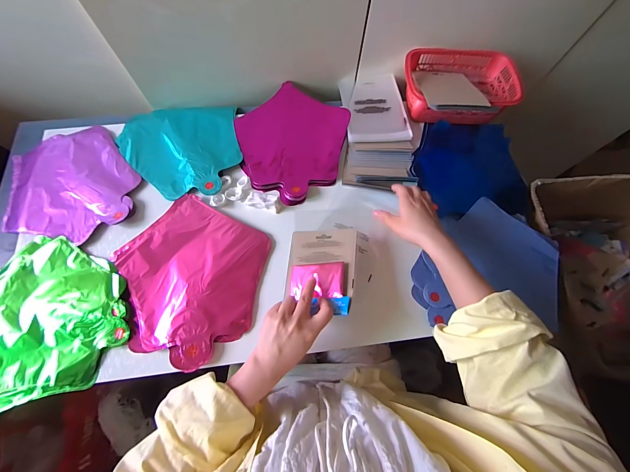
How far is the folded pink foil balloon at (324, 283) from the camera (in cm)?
43.9
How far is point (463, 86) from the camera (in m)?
0.532
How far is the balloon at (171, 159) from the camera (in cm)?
54.3
